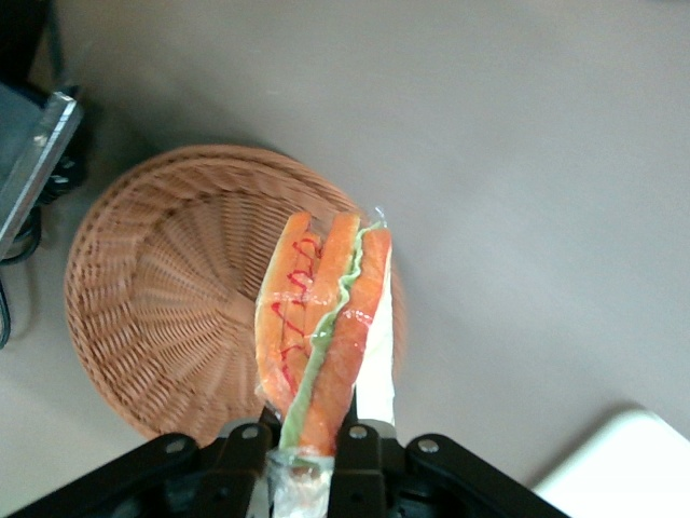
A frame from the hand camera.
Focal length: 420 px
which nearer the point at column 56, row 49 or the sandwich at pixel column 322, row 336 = sandwich at pixel column 322, row 336
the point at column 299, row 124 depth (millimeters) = 361
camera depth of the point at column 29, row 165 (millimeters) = 300
